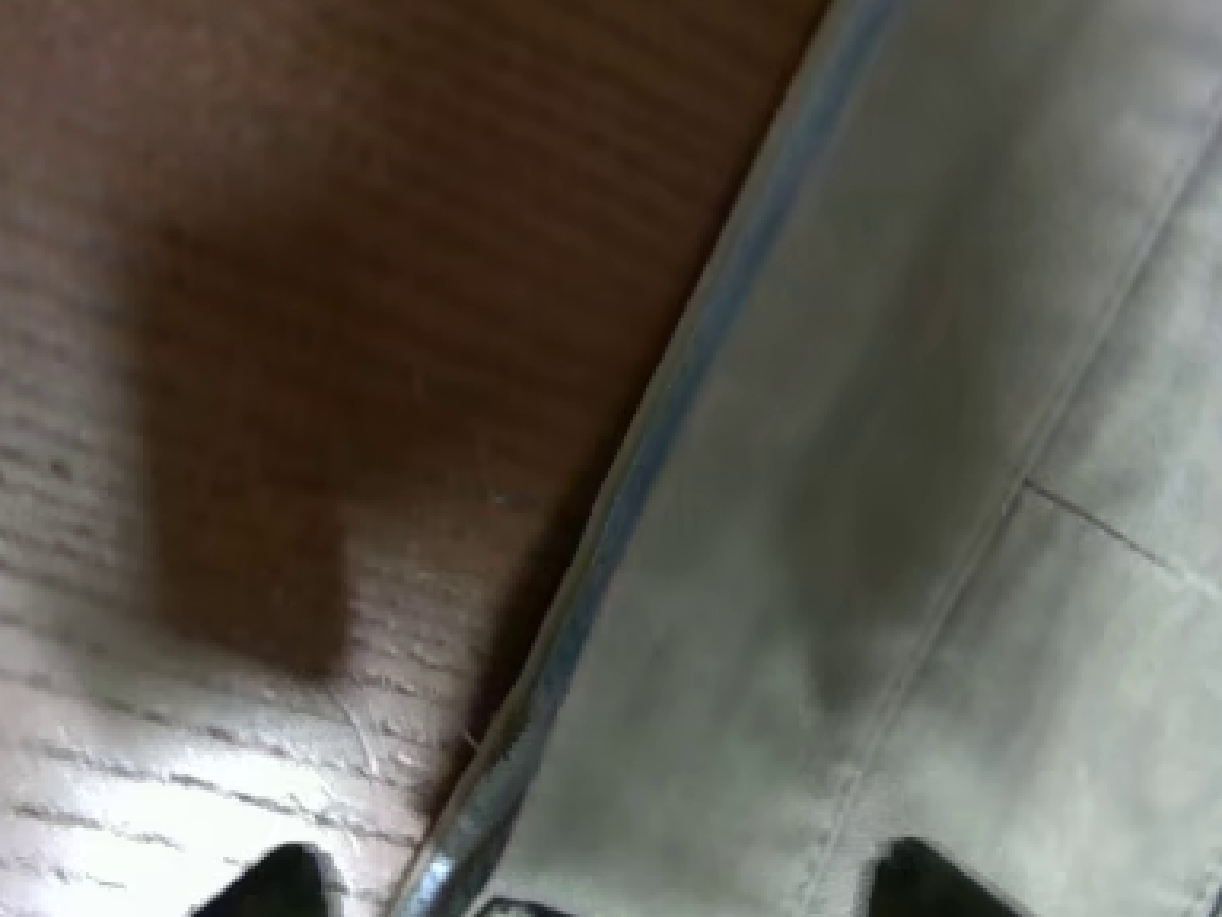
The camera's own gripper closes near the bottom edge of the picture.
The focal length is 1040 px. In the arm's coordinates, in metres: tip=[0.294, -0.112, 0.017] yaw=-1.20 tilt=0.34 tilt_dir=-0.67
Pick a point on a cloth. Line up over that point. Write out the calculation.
Cloth: pixel (1093, 577)
Going straight down, the gripper lands at: (572, 852)
Gap right in the picture ≈ 0.062 m
Gap up in the picture ≈ 0.022 m
Picture right, in the arm's axes = (cos(yaw), sin(yaw)) = (cos(-1.20), sin(-1.20)) = (0.362, -0.932)
Picture up, in the arm's axes = (-sin(yaw), cos(yaw)) = (0.932, 0.362)
Move = gap right * picture right + gap up * picture up = 0.062 * (0.362, -0.932) + 0.022 * (0.932, 0.362) = (0.043, -0.050) m
Target = tip + move = (0.294, -0.112) + (0.043, -0.050) = (0.337, -0.162) m
Distance to move = sqrt(0.043^2 + (-0.050)^2) = 0.066 m
Lined up already (within 0.02 m)? 0.066 >= 0.02, so no
